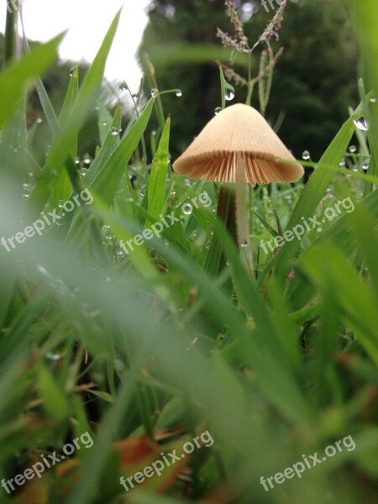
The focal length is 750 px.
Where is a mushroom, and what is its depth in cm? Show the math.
Pixel: (238, 157)
Endpoints: (203, 128), (294, 181)
Size in pixels = √((294 - 203)² + (181 - 128)²) = 105 px
True size ≈ 2.0 cm
Depth = focal length × true size / size in pixels = 750 × 2.0 / 105 = 14.3 cm
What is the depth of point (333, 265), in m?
0.08
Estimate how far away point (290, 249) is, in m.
0.12
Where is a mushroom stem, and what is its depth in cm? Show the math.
Pixel: (242, 210)
Endpoints: (237, 152), (252, 273)
Size in pixels = √((252 - 237)² + (273 - 152)²) = 122 px
True size ≈ 2.3 cm
Depth = focal length × true size / size in pixels = 750 × 2.3 / 122 = 14.1 cm
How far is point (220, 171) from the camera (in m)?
0.18
